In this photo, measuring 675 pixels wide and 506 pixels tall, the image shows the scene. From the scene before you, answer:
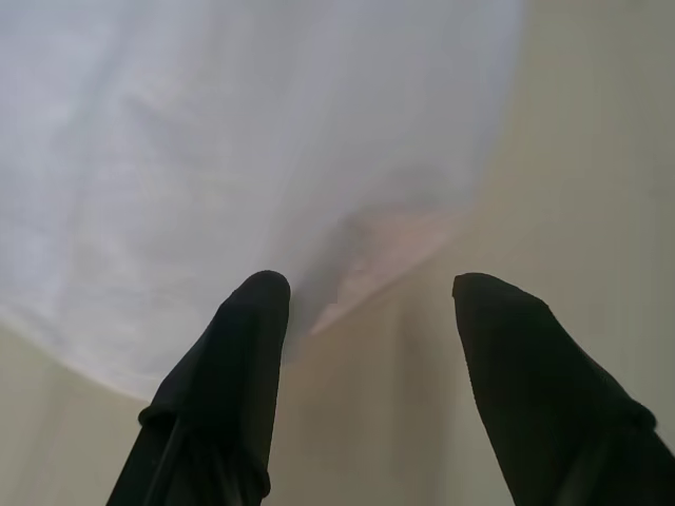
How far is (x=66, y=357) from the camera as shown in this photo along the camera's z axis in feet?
0.50

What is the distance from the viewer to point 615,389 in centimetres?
6.4

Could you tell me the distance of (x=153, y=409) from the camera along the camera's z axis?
0.06m

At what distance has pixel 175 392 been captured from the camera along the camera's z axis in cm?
6.5

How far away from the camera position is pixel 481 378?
3.28 inches

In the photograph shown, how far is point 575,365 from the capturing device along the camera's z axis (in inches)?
2.60

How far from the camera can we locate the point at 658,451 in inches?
2.35

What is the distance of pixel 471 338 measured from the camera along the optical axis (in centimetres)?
8.8

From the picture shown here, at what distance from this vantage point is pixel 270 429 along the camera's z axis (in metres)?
0.07
